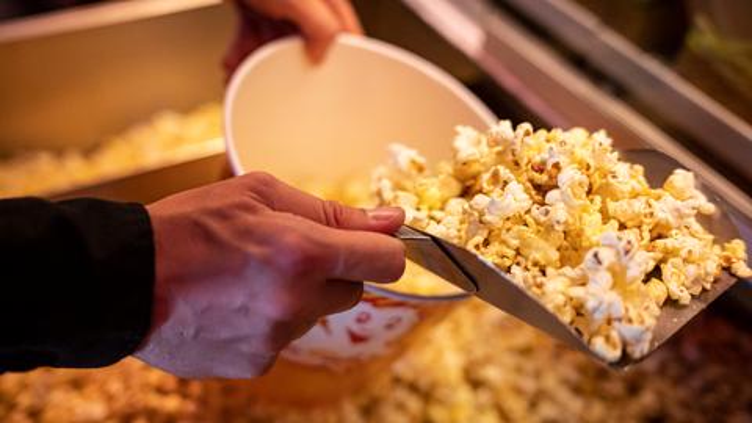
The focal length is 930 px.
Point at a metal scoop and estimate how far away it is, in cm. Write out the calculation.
Pixel: (528, 304)
Edges: (412, 260), (735, 235)
Size in the image = √((735 - 412)² + (260 - 235)²) = 324 px
Physical size ≈ 15.3 cm
Distance = focal length · physical size / size in the image = 930 · 15.3 / 324 = 43.9 cm
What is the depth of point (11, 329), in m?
0.402
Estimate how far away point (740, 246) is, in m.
0.472
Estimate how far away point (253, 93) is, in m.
0.612
